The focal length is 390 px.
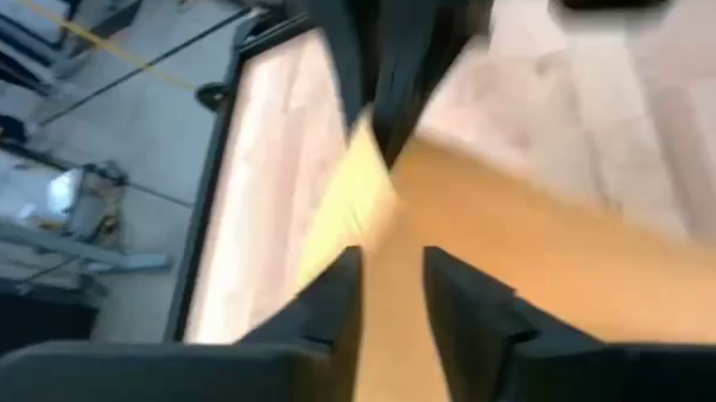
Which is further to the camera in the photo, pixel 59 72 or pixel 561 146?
pixel 59 72

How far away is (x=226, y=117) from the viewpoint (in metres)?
0.64

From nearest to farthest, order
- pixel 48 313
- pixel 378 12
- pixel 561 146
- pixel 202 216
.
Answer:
pixel 378 12
pixel 561 146
pixel 202 216
pixel 48 313

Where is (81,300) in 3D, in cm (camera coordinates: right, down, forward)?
(-169.9, 61.2, 233.0)

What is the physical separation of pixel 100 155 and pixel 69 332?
5.208 feet

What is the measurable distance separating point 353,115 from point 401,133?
21mm

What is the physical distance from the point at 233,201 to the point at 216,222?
1.56 inches

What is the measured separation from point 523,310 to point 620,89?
1.169ft

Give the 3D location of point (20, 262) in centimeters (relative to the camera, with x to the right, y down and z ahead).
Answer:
(-200.9, 36.7, 226.1)

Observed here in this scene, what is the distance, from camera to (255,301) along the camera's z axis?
0.46m

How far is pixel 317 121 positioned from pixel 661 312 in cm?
42.1

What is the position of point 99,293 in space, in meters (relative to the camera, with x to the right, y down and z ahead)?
(-1.596, 0.571, 2.342)

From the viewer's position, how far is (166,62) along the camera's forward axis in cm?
321.5

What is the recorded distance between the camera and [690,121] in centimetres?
30.1

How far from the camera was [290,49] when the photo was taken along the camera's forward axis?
63.7cm

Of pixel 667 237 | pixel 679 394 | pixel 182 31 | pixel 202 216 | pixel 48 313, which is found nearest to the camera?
pixel 679 394

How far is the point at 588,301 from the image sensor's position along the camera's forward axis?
0.27 meters

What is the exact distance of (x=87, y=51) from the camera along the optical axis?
4.47 metres

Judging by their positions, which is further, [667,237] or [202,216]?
[202,216]

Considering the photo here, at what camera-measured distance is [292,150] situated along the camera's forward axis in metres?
0.54

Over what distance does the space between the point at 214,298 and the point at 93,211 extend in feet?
9.04

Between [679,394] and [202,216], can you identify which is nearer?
[679,394]

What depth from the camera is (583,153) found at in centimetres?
33.2
